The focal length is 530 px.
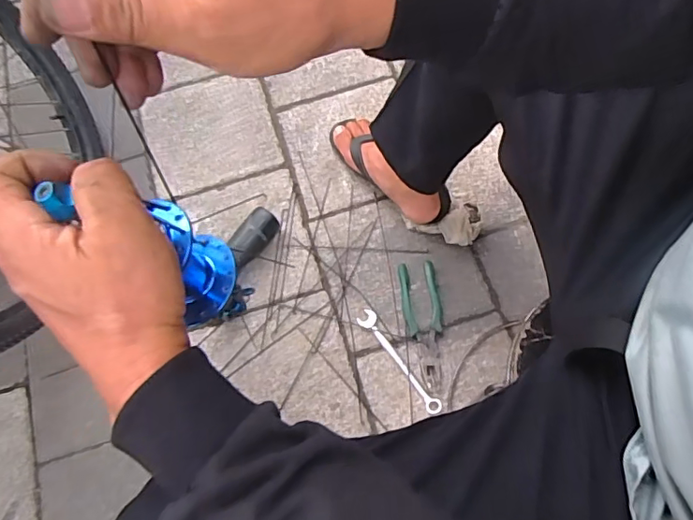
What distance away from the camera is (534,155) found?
1.633 feet

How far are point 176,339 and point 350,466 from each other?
0.11 m

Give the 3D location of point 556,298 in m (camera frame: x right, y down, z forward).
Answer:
(0.181, 0.034, 0.460)

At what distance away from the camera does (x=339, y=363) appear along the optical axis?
83.5 cm

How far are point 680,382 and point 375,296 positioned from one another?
0.60 meters

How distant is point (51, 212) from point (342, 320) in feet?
2.06

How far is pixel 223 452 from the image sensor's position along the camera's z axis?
0.790 feet

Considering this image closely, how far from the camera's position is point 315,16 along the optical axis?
245 millimetres

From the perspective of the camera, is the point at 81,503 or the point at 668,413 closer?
the point at 668,413

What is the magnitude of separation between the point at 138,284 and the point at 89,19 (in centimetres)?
11.7

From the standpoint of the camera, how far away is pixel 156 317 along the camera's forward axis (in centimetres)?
26.3

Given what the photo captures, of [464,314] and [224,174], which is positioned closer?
[464,314]

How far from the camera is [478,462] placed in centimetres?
34.3

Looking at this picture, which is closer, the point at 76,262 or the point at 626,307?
the point at 76,262

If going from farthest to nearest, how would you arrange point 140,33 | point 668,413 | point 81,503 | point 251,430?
point 81,503 → point 668,413 → point 251,430 → point 140,33

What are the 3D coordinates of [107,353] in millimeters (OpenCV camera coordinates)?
(-115, 45, 257)

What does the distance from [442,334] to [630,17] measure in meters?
0.61

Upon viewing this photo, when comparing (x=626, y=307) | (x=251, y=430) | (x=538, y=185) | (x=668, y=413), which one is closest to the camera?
(x=251, y=430)

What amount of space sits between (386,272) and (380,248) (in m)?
0.04

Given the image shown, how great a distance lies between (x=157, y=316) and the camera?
26.3 centimetres

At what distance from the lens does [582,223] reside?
451mm

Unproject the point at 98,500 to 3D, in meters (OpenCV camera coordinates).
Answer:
(-0.361, 0.352, 0.778)

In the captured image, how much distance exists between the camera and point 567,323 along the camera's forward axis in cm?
43.3
